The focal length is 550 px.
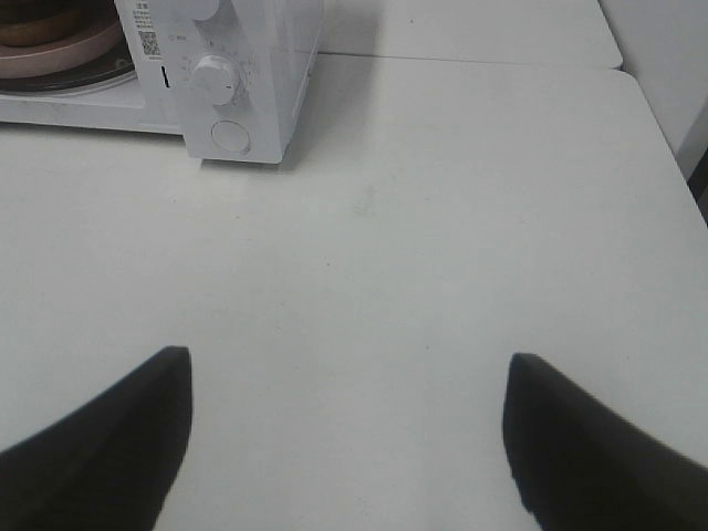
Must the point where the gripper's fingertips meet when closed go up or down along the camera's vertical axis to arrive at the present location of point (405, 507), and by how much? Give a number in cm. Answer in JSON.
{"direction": "down", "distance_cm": 12.5}

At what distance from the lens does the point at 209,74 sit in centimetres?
45.0

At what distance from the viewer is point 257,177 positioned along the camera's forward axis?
0.537 m

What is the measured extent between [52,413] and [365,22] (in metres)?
0.597

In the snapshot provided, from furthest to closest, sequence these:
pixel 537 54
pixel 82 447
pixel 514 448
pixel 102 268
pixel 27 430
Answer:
pixel 537 54
pixel 102 268
pixel 27 430
pixel 514 448
pixel 82 447

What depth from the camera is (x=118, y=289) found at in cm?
44.2

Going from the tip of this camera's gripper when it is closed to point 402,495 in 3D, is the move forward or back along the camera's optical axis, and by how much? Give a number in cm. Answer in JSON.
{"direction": "forward", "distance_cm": 21.5}

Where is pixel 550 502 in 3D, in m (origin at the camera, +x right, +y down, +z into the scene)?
(0.036, 0.047, 0.101)

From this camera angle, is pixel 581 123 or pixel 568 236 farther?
pixel 581 123

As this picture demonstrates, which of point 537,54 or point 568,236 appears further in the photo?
point 537,54

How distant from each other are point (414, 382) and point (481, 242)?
15.1 centimetres

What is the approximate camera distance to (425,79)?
2.147 ft

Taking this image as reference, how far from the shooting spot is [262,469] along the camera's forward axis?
346mm

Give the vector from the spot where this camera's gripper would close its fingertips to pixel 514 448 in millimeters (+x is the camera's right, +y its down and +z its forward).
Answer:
(34, 11, -4)

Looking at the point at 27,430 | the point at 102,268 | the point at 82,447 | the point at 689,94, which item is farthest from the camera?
the point at 689,94

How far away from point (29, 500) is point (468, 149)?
1.776 ft

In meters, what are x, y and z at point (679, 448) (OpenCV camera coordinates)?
(0.209, 0.131, 0.358)

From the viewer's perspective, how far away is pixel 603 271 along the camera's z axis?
45.7 centimetres

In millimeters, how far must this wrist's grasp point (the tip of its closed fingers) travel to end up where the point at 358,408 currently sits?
264

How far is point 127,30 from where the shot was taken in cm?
44.6

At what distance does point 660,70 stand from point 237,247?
1.633 ft

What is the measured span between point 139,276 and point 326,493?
0.761ft

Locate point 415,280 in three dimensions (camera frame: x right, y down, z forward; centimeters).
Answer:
(5.0, 2.9, 44.9)

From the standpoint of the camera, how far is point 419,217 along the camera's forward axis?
499mm

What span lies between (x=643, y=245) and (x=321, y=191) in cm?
28.7

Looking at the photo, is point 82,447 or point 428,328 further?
point 428,328

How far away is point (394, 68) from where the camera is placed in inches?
26.43
